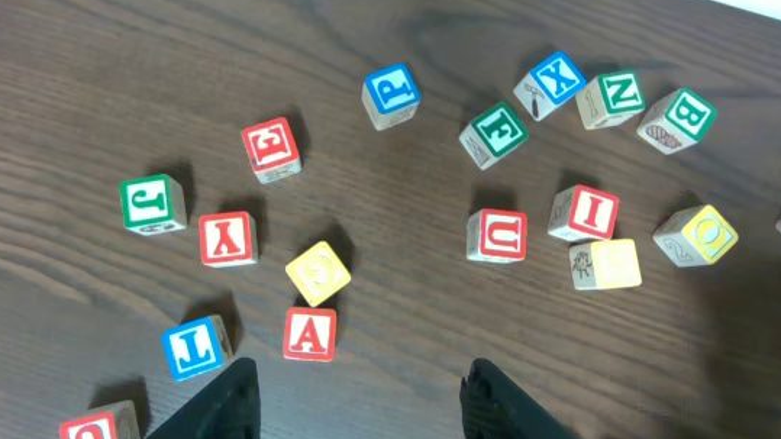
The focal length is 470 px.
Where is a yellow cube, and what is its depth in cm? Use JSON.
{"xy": [318, 271], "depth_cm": 28.7}
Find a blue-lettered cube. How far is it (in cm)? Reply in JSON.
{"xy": [552, 81], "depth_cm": 31.6}
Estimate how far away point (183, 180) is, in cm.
32.1
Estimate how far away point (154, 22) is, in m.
0.339
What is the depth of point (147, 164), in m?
0.322
